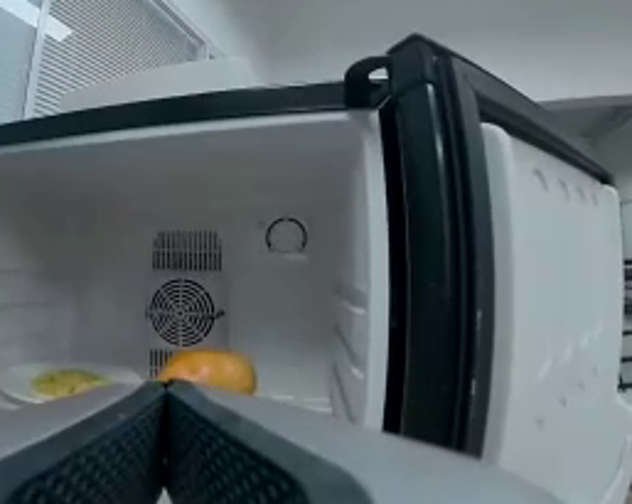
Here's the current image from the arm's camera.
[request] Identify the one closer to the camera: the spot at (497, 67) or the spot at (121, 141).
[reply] The spot at (121, 141) is nearer.
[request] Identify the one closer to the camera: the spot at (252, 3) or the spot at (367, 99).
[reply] The spot at (367, 99) is nearer.
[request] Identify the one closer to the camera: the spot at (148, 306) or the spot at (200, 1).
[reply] The spot at (148, 306) is nearer.
